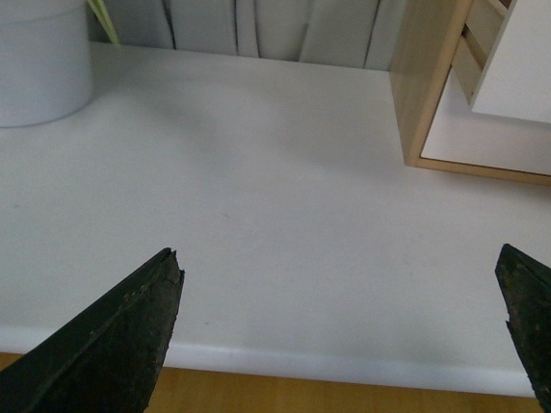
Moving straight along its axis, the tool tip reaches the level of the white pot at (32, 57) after 0.314 metres.
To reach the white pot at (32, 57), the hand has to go left.
